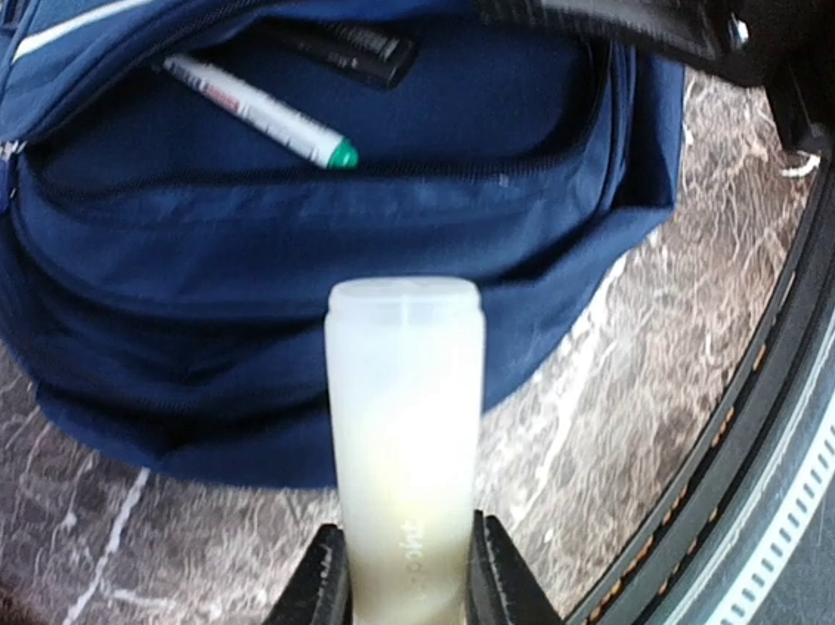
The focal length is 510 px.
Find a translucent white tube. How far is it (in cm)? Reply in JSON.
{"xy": [405, 418], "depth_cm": 7.0}
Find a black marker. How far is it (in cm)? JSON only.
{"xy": [345, 48], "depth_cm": 17.2}
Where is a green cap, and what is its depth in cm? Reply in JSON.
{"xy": [343, 154], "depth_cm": 16.9}
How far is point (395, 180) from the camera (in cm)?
16.4
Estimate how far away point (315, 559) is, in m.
0.076
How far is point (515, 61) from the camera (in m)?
0.168
